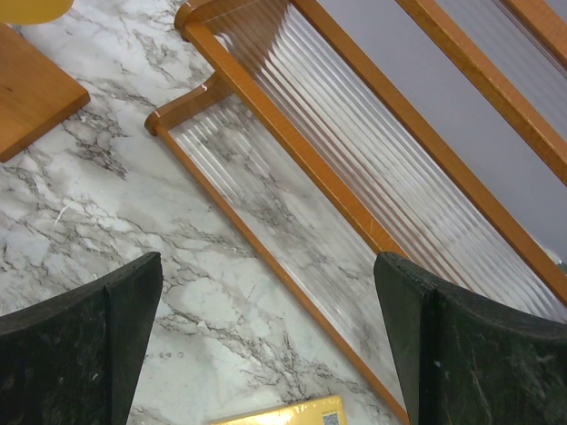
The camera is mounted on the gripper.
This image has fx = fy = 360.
(1) The surface at (462, 405) is how far from the surface at (213, 267) in inches? No need to be exact.
Solution: approx. 14 inches
(2) Camera-to-surface at (447, 130) range in inches? No need to be exact.
Solution: approx. 19 inches
(3) If you measured from the camera, would the surface at (462, 405) or the surface at (527, 250) be closer?
Solution: the surface at (462, 405)
(4) How far away from the viewer does the surface at (278, 53) sit in inches? No need to be exact.
Solution: approx. 19 inches
